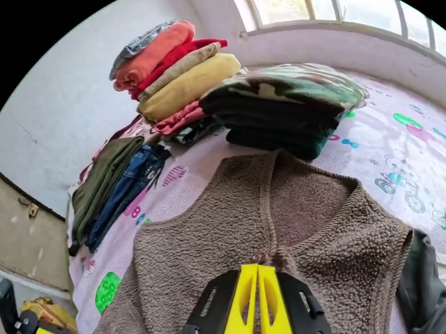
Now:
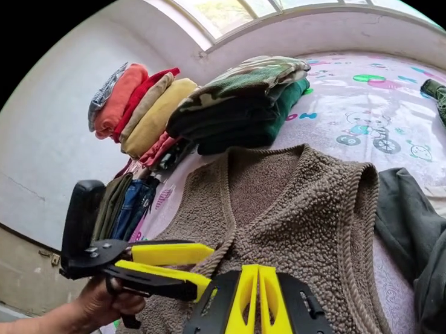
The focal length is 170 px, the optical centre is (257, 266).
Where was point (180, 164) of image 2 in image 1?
[199, 143]
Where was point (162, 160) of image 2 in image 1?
[181, 133]
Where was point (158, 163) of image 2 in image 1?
[174, 135]
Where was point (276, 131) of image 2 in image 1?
[321, 149]
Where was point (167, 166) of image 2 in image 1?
[185, 141]
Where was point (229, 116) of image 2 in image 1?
[287, 118]
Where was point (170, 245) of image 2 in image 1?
moved
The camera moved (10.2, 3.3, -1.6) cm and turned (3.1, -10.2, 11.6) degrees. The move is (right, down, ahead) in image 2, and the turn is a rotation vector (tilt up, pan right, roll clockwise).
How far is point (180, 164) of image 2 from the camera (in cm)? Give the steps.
Match in image 1: (199, 143)
Lens distortion: too large to triangulate
Estimated depth ≈ 51.0 cm
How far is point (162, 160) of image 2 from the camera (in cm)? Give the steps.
Match in image 1: (181, 133)
Lens distortion: too large to triangulate
Estimated depth ≈ 48.1 cm
